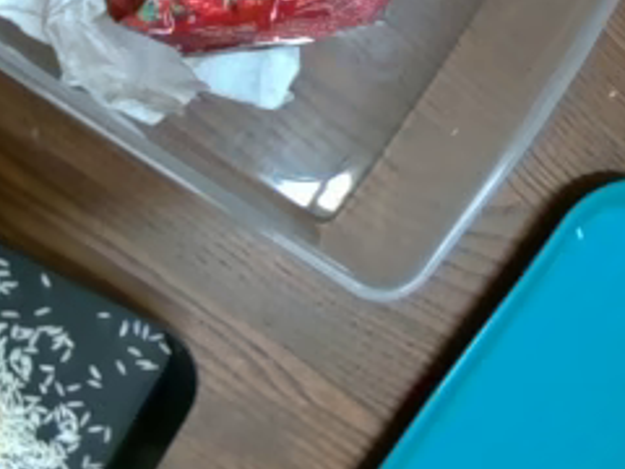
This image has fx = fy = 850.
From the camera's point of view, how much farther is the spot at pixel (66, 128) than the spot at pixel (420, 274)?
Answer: 6.9 cm
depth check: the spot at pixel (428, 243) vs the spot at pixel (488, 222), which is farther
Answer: the spot at pixel (488, 222)
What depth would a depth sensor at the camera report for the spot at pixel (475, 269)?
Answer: 40.0 cm
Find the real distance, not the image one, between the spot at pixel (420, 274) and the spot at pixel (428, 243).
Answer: 1.4 cm
